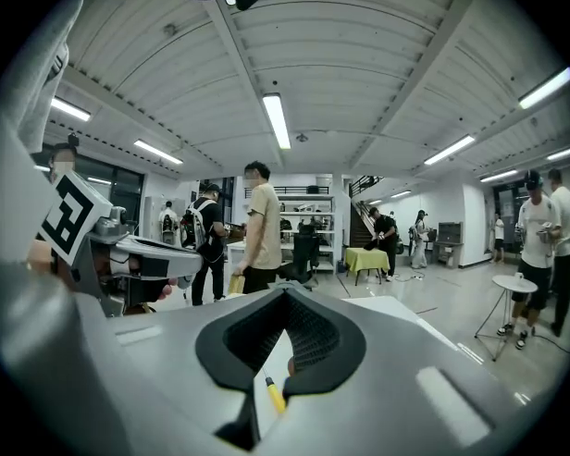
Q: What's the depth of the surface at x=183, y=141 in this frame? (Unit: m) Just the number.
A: 2.37
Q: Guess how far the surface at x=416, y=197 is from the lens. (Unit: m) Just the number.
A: 3.82
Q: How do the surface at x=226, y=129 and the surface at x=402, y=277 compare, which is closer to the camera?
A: surface at x=226, y=129
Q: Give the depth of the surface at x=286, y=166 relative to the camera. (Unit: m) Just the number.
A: 3.77
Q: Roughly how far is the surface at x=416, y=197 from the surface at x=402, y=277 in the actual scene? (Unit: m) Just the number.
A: 3.24
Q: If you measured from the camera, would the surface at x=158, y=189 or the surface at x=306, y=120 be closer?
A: surface at x=306, y=120
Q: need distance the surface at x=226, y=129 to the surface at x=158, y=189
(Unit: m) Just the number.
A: 3.33
